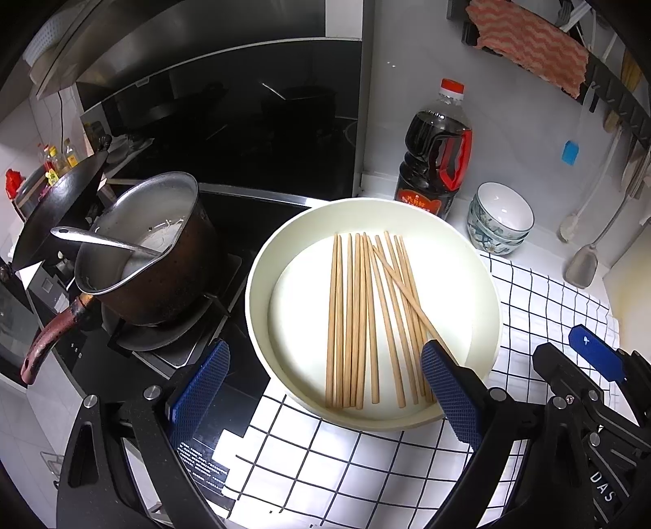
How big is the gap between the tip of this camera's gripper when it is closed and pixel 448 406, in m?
0.073

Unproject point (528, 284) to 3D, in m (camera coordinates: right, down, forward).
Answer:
(0.354, 0.021, 0.329)

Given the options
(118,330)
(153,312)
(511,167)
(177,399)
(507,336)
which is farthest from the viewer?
(511,167)

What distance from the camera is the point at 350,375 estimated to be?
25.2 cm

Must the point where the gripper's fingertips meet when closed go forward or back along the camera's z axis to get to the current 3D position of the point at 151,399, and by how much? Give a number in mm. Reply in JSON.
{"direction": "back", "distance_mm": 72}

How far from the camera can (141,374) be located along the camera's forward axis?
25.7cm

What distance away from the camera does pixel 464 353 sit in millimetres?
262

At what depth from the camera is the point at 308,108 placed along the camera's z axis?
0.305 m

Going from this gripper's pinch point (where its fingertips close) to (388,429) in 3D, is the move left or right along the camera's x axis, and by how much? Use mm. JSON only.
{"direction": "right", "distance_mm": 51}

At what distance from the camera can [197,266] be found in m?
0.245

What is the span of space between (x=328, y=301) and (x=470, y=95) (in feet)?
1.267

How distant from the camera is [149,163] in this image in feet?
1.608

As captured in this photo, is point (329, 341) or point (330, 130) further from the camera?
point (330, 130)

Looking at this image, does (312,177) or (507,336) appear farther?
(312,177)

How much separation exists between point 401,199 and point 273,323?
0.876 feet

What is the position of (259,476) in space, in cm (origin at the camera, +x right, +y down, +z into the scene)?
(-7.1, 22.0, 19.6)

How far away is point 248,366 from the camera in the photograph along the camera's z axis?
274 mm

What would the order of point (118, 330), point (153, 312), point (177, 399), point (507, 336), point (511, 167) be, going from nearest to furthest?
point (177, 399), point (153, 312), point (118, 330), point (507, 336), point (511, 167)

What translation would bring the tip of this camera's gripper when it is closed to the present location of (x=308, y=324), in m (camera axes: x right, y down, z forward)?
(-0.020, 0.026, 0.157)

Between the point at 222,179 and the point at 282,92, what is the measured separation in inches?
9.61

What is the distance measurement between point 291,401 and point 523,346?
0.342 meters

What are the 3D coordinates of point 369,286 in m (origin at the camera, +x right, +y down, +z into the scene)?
(0.055, 0.018, 0.314)

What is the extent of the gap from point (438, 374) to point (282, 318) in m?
0.223

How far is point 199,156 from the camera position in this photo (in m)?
0.436

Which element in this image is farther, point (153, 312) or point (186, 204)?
point (186, 204)

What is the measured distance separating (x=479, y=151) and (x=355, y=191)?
244 mm

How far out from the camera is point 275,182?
0.439 metres
